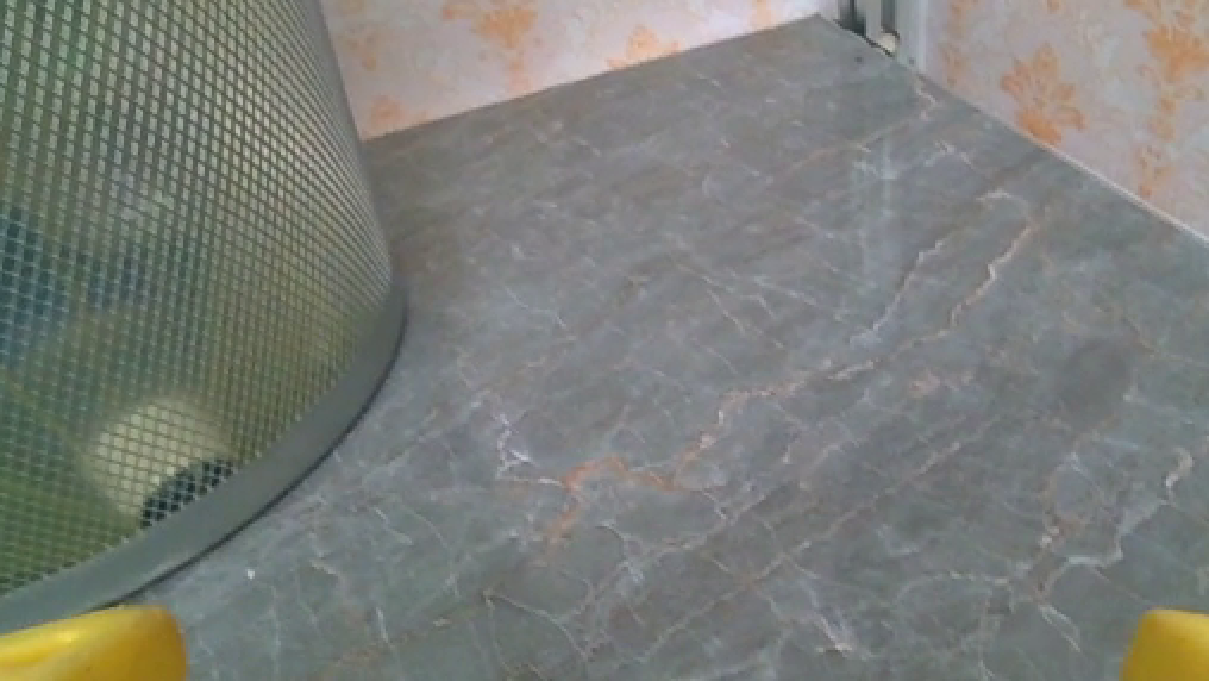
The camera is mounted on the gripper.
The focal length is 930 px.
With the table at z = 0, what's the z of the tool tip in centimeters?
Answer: I'd estimate 9.7 centimetres.
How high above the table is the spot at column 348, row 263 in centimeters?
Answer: Its height is 4.3 centimetres.
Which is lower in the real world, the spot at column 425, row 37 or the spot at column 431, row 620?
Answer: The spot at column 431, row 620 is lower.
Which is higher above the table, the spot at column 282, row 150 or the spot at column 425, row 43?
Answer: The spot at column 282, row 150 is higher.
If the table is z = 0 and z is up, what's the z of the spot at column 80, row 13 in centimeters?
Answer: It's 13.5 centimetres up.
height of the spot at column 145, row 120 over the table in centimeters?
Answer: It's 11.2 centimetres up.
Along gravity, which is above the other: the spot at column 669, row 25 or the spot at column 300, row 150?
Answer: It's the spot at column 300, row 150.
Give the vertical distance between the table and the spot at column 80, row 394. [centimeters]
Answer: It's 6.5 centimetres up.
